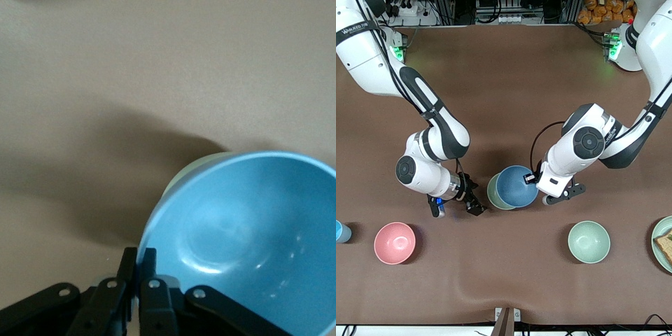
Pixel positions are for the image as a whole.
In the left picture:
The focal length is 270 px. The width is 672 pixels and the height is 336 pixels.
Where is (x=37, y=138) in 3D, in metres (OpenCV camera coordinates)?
(-0.113, -0.026, 0.229)

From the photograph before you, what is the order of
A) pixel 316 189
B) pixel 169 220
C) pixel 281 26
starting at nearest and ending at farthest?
pixel 316 189 → pixel 169 220 → pixel 281 26

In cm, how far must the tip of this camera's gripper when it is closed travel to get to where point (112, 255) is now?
12.4

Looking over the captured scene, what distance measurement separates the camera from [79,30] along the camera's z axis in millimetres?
214

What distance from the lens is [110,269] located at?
0.281m

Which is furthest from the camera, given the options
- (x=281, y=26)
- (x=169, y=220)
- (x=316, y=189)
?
(x=281, y=26)

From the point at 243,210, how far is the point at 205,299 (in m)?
0.092

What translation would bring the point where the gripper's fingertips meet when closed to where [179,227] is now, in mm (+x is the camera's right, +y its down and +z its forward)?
(25, -24, 21)

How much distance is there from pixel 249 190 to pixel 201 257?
0.059m

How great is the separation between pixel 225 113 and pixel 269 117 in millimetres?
48

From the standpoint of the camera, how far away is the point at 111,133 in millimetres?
242

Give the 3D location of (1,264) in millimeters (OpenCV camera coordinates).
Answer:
(-161, 93, 252)

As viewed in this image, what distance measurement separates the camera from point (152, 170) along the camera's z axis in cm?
26.1

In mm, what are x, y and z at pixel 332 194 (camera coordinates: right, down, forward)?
(88, 15, 149)

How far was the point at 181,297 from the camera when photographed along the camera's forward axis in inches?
4.55

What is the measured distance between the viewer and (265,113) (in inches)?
10.66

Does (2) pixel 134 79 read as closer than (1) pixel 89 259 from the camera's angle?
Yes

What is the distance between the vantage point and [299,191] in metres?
0.165

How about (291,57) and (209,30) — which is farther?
(291,57)

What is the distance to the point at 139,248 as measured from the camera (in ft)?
0.432

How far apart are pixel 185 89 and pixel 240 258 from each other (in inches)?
5.90

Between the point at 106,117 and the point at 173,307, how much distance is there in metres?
0.173

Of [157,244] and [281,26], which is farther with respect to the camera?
[281,26]

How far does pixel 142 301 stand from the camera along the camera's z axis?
10.5 centimetres

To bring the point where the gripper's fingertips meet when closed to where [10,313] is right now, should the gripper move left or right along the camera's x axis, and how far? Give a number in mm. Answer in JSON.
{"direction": "left", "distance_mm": 39}

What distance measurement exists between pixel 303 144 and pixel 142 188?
0.175 meters

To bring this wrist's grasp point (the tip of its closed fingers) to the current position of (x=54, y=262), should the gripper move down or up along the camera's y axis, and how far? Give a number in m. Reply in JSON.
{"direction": "down", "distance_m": 0.030}
